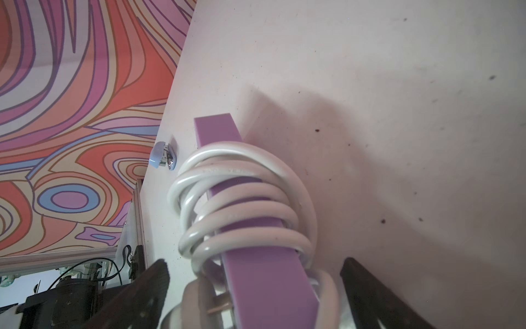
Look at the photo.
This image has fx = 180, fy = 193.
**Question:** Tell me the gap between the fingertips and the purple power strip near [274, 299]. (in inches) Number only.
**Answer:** 1.2

